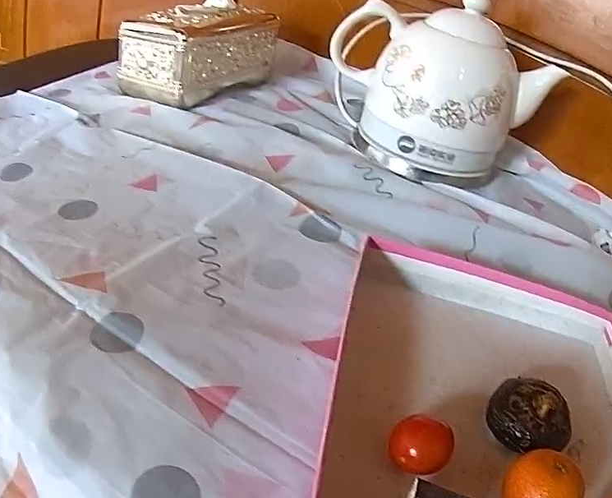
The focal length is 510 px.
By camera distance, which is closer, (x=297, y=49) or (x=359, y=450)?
(x=359, y=450)

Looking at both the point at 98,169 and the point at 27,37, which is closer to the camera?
the point at 98,169

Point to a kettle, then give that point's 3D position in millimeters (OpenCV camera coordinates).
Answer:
[435, 96], at (113, -145, 442)

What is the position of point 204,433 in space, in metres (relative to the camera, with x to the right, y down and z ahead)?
(-0.047, 0.081, 0.215)

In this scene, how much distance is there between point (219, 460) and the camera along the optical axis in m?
0.20

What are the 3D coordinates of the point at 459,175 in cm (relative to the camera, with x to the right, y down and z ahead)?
(14.8, -7.7, 48.4)

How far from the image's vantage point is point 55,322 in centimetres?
25.6

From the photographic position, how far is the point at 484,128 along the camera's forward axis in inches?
17.86

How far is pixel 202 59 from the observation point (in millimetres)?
528

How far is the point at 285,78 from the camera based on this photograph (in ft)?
2.16

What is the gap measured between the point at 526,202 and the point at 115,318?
0.42 meters

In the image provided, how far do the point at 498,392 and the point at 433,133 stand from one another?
0.29 m

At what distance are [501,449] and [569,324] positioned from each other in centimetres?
13.2

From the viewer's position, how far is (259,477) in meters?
0.20

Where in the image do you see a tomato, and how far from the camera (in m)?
(421, 443), 0.202 m

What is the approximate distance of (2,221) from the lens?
33.0 centimetres

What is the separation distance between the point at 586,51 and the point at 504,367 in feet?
1.35

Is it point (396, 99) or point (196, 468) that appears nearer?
point (196, 468)

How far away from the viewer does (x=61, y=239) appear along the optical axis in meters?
0.32
